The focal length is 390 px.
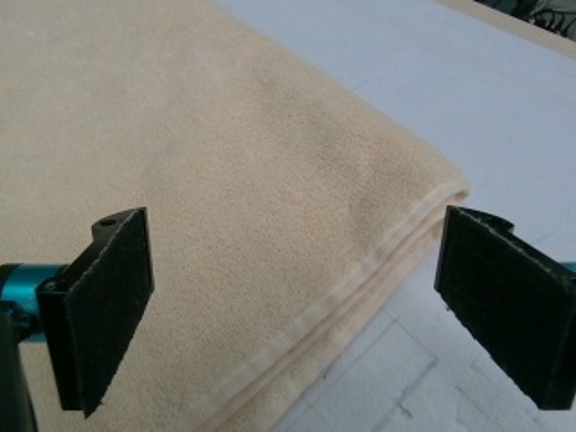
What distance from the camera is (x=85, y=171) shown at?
166 mm

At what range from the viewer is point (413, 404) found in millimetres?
140

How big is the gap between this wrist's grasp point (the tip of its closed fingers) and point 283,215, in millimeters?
47

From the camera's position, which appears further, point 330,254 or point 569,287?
point 330,254

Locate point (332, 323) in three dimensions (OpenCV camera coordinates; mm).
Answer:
(15, 38, 141)

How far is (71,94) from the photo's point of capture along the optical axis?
0.641 ft

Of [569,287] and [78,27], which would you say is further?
[78,27]

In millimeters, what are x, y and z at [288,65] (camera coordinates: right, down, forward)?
(0, -81, 211)

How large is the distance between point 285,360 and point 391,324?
50 millimetres

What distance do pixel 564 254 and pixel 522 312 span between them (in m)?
0.137

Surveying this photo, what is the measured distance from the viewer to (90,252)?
0.239 ft

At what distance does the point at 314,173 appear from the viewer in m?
0.172

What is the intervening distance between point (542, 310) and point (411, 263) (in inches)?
4.00

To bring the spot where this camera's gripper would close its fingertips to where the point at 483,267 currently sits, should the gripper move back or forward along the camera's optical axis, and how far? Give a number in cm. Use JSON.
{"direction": "back", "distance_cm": 2.4}

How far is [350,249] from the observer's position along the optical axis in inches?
5.91

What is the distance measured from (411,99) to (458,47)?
0.084 meters

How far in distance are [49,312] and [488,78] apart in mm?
296

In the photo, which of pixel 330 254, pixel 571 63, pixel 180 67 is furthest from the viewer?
pixel 571 63

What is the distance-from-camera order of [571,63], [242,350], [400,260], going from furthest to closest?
[571,63]
[400,260]
[242,350]

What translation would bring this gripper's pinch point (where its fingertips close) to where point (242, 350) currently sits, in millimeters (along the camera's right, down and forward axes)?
(-14, 38, 15)

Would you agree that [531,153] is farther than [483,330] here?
Yes

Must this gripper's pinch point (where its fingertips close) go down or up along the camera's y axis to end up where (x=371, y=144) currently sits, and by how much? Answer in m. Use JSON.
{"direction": "up", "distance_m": 0.038}

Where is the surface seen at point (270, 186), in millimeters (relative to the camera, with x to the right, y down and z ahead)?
(-8, -13, 167)

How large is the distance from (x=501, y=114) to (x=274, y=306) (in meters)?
0.201

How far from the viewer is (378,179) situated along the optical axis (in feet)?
0.545

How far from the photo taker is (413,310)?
0.533ft

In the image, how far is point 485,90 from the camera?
0.871 ft
